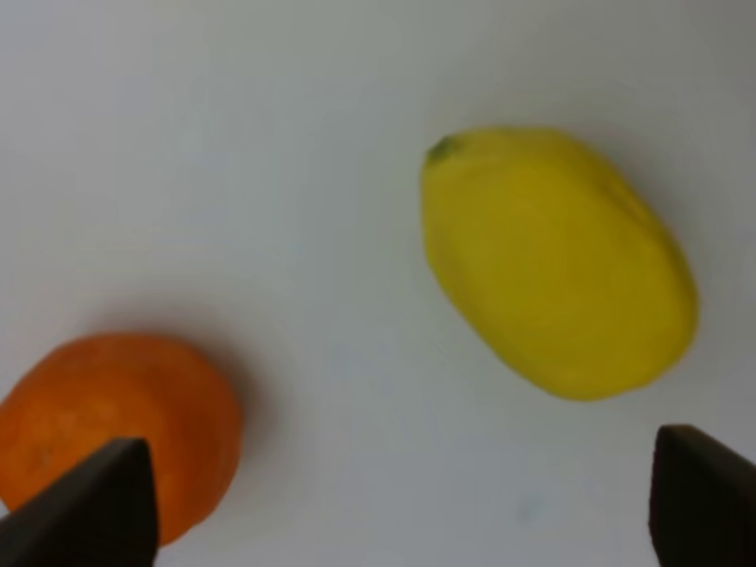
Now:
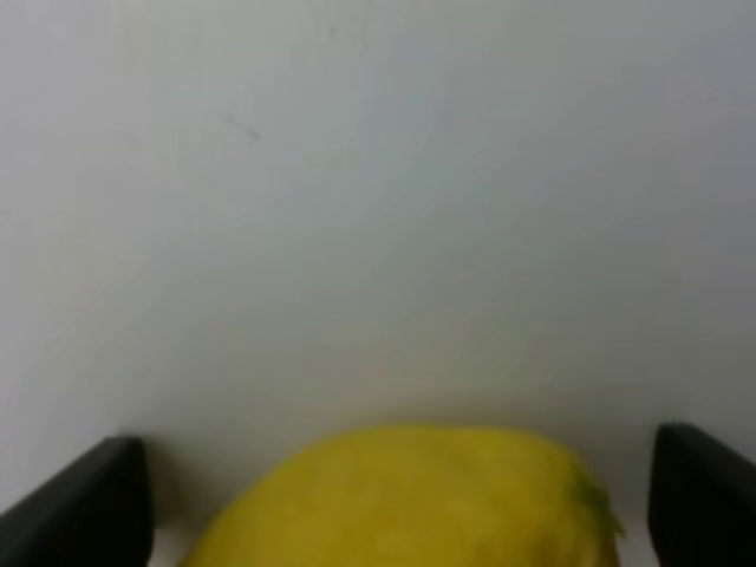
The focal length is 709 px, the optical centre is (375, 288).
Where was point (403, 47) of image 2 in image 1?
out of view
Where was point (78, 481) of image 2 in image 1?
on the gripper
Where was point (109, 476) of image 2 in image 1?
on the gripper
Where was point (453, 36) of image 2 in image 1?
out of view
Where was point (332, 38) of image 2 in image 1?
out of view
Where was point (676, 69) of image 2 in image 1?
out of view
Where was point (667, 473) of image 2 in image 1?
on the gripper
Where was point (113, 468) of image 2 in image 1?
on the gripper
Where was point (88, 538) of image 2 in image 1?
on the gripper
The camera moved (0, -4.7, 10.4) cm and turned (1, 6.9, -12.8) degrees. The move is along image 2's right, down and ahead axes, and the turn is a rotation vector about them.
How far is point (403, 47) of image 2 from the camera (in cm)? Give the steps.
Match in image 1: out of view, so can't triangulate
Depth ≈ 10.3 cm
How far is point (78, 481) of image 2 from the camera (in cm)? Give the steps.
Match in image 1: it moves with the camera, so can't triangulate
Depth ≈ 10.0 cm
